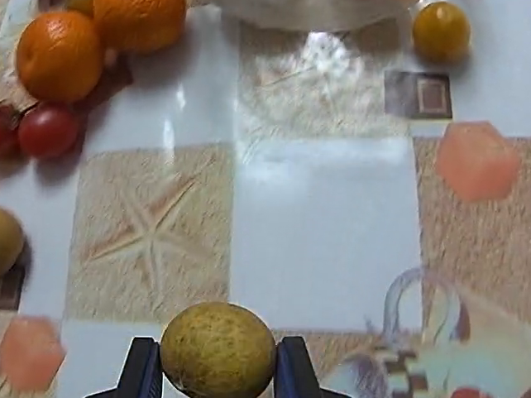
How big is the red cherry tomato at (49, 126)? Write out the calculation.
Physical size ≈ 2.1 cm
Edge pixels: (49, 104), (49, 159)
Size in the image = 159 − 104 = 55 px
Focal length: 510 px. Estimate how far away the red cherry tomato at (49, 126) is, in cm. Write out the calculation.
Depth = focal length × physical size ÷ size in the image = 510 × 2.1 ÷ 55 = 19.5 cm
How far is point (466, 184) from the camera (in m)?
0.16
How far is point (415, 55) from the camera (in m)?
0.17
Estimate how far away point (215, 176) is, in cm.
18.0
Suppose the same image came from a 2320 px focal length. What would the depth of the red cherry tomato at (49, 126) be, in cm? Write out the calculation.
Depth = focal length × physical size ÷ size in the image = 2320 × 2.1 ÷ 55 = 88.6 cm
